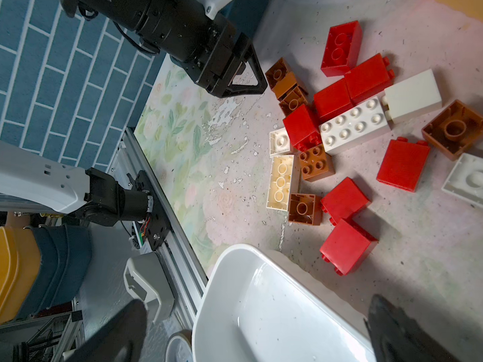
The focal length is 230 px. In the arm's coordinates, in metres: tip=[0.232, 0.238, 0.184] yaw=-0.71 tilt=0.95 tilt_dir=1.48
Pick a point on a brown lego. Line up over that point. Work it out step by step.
Brown lego: pixel (459, 126)
Spot straight below the gripper: (356, 270)
Offset right in the image ≈ 0.090 m
Offset up in the image ≈ 0.110 m
Image right, in the arm's axes = (cos(yaw), sin(yaw)) = (cos(-0.71), sin(-0.71)) = (0.758, -0.652)
Image up, in the arm's axes = (-sin(yaw), cos(yaw)) = (0.652, 0.758)
Move = offset right · image right + offset up · image up = 0.090 · (0.758, -0.652) + 0.110 · (0.652, 0.758) = (0.140, 0.025) m
New position = tip + move = (0.232, 0.238) + (0.140, 0.025) = (0.372, 0.263) m
Length of the move = √(0.140² + 0.025²) = 0.142 m
Lined up before the move (within 0.02 m)? 0.142 ≥ 0.02, so no
